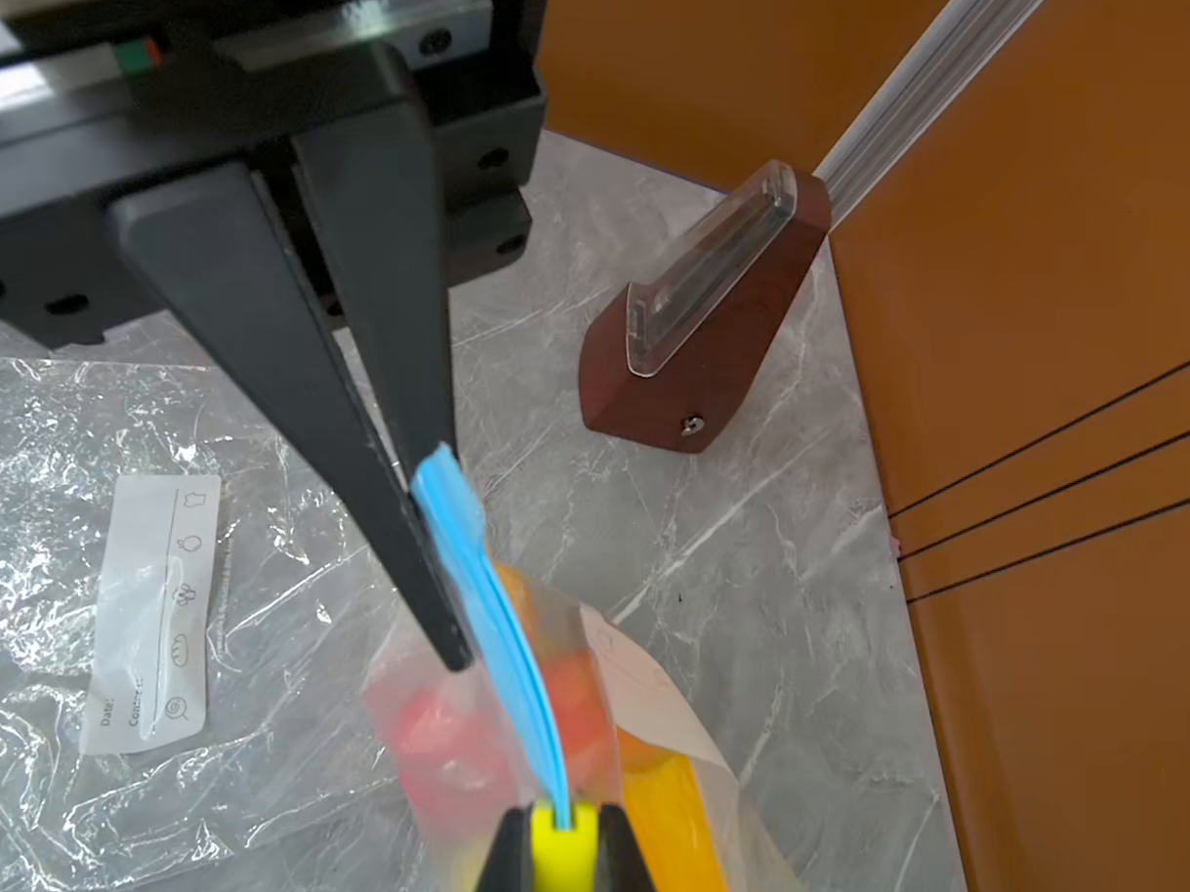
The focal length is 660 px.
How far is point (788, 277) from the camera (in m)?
0.38
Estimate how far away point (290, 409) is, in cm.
10.0
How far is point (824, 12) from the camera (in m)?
0.57
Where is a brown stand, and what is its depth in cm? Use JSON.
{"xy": [674, 410], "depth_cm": 47.2}
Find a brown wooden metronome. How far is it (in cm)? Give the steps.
Location: (674, 352)
Edge pixels: (628, 439), (764, 166)
Size in the image = sqrt((764 - 628)**2 + (439 - 166)**2) = 305 px
Physical size ~ 19.7 cm
Depth = focal length * physical size / size in the image = 660 * 19.7 / 305 = 42.6 cm
